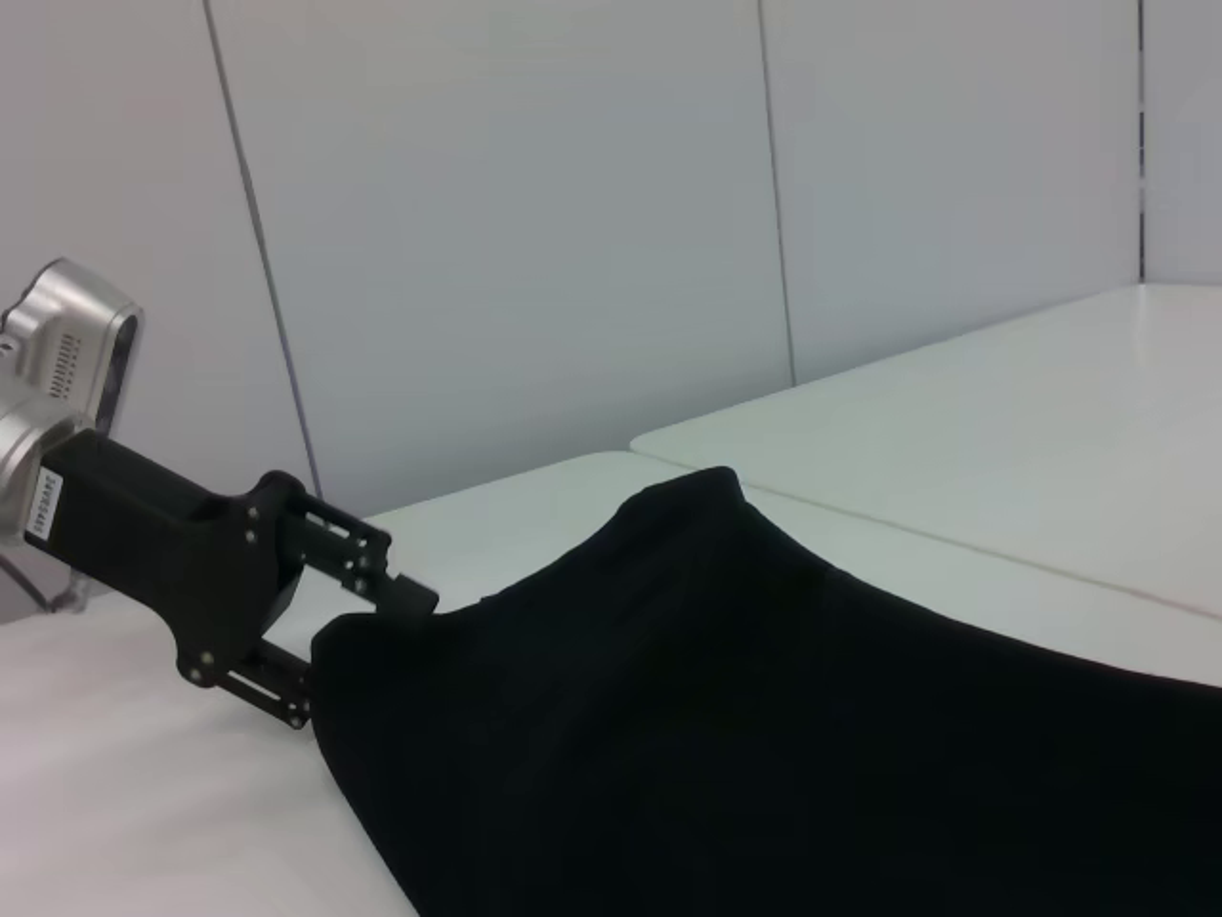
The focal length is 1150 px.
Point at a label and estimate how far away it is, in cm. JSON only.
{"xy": [48, 488], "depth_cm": 42.7}
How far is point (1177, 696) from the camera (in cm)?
38.7
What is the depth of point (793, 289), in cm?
89.6
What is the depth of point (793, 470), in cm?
69.7
